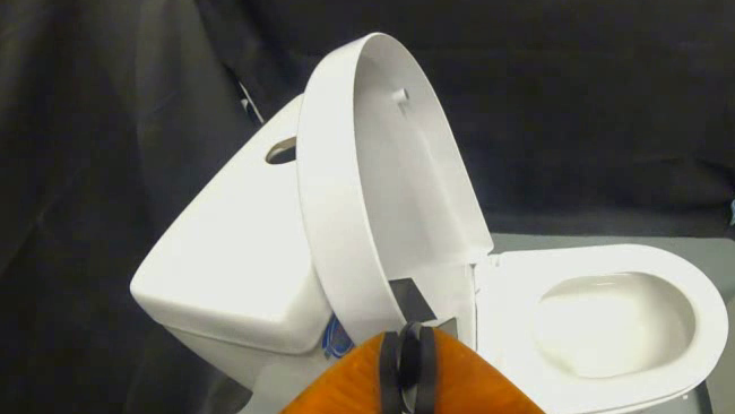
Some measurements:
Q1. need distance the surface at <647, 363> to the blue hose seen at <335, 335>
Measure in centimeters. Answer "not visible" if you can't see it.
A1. 61.6

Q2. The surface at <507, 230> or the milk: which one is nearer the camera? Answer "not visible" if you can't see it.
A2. not visible

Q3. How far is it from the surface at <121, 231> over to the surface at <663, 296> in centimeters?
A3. 119.4

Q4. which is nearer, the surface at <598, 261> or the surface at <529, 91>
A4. surface at <598, 261>

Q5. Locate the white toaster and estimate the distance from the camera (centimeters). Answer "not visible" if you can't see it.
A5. not visible

